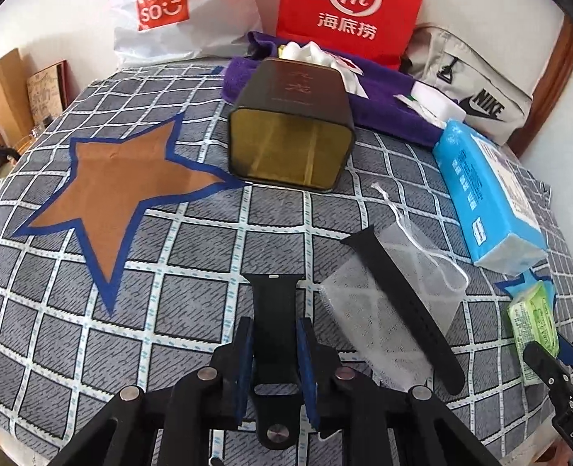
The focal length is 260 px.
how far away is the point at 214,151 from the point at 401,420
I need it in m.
Somewhere around 0.209 m.
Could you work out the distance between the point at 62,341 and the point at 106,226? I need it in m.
0.083 m or so.
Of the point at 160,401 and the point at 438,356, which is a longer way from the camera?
That would be the point at 438,356.
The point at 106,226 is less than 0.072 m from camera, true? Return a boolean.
False
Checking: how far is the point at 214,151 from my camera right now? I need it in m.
It's about 0.196 m away.
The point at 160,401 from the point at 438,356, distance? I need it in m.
It comes to 0.157 m.
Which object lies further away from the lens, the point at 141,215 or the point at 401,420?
The point at 141,215 is the farther one.
